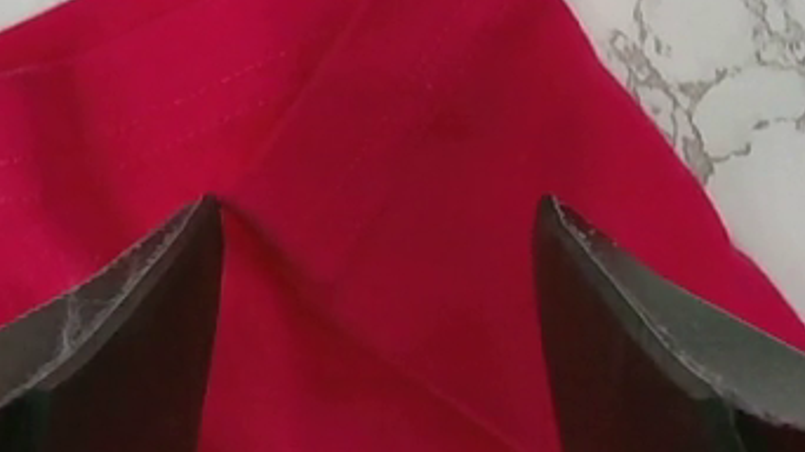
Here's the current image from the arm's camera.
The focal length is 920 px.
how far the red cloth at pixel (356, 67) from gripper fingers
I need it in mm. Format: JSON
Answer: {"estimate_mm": 31}
